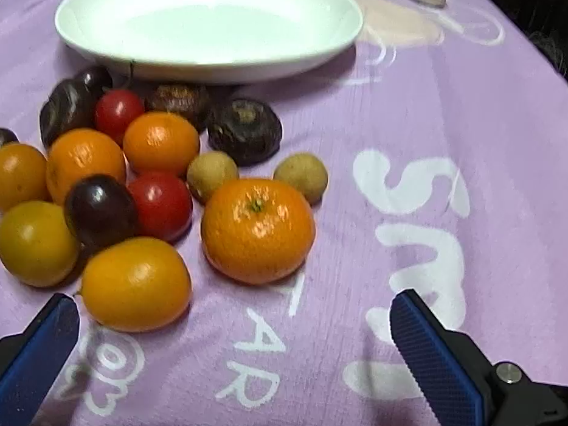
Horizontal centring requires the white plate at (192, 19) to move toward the right.
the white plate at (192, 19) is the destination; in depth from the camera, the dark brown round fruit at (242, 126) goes farther
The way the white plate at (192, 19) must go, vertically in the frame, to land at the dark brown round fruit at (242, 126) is down.
